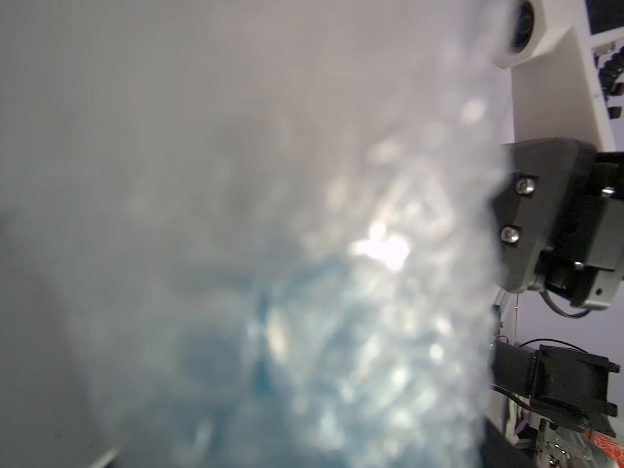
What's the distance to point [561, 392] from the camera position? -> 33 cm
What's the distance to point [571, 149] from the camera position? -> 11 cm
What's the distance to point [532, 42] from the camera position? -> 12 cm
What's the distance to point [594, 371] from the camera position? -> 32 cm
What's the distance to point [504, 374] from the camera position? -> 38 cm
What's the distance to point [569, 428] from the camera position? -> 32 cm
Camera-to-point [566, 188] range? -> 11 cm
